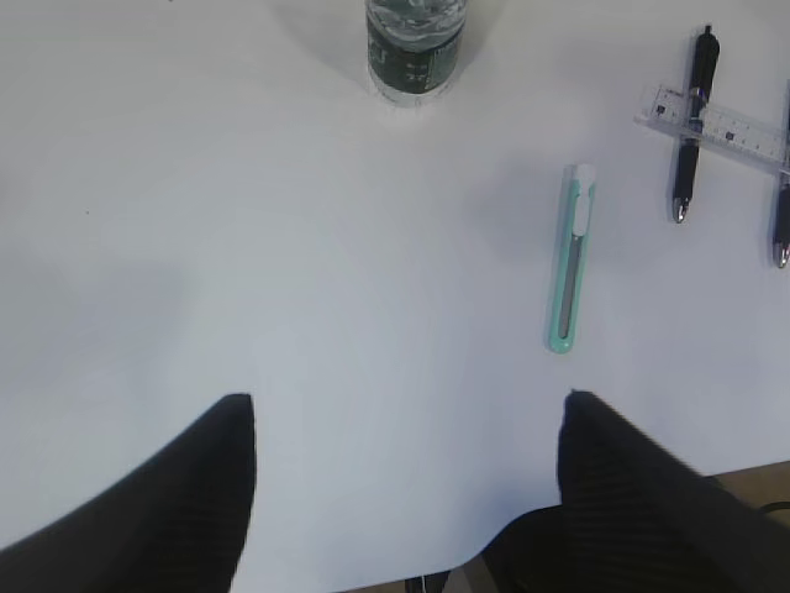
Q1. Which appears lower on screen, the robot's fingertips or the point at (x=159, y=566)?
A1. The point at (x=159, y=566).

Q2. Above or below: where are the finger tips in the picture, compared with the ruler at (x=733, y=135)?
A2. Below.

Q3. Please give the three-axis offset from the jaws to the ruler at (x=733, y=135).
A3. Right: 23.2 centimetres, up: 1.1 centimetres, forward: 33.6 centimetres.

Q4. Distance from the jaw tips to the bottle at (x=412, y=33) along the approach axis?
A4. 26.1 centimetres.

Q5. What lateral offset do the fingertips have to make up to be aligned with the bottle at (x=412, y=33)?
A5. Right: 0.6 centimetres.

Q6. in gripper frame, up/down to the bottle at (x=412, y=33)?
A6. Up: 7.7 centimetres.

